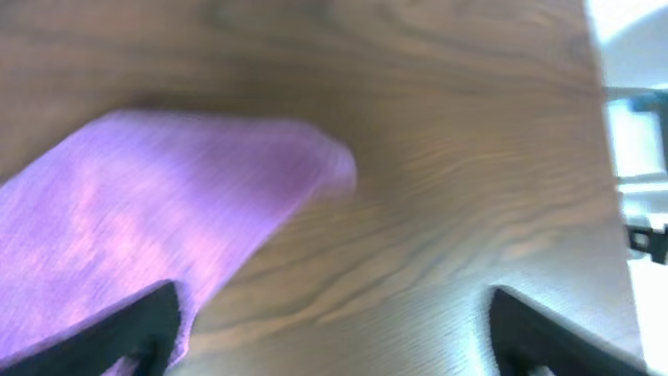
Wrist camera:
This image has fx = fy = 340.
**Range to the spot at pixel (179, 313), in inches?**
~3.8 inches

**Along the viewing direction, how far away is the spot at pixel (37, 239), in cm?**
~20.5 centimeters

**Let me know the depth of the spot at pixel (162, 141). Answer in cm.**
~24.0 centimeters

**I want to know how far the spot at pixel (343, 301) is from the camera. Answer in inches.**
~11.6 inches

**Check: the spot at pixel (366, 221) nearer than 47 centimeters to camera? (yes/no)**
yes

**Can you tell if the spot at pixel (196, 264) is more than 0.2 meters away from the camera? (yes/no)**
yes

